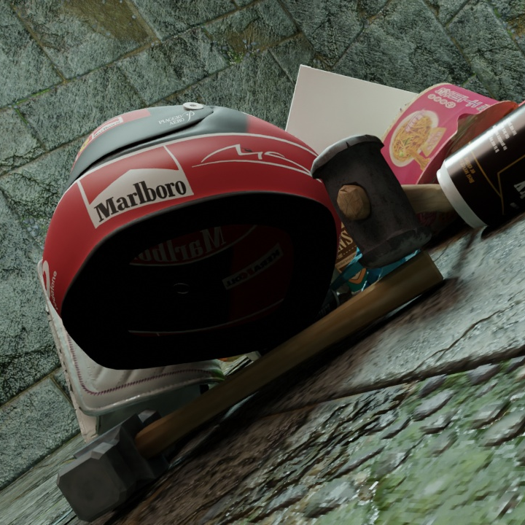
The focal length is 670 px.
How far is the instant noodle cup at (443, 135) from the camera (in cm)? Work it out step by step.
Opposite edges: (508, 101), (434, 236)
Real size ~ 17.1 cm
Size in the image = sqrt((508 - 434)**2 + (236 - 101)**2) = 154 px
Depth = focal length * real size / size in the image = 670 * 17.1 / 154 = 74.4 cm
